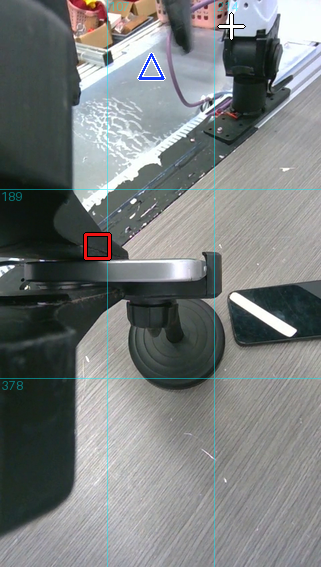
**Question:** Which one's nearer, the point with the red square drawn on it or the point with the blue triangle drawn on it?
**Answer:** point with the red square drawn on it

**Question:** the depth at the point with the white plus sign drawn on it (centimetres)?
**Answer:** 42.7

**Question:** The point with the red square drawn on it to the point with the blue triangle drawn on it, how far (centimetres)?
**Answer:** 83.9

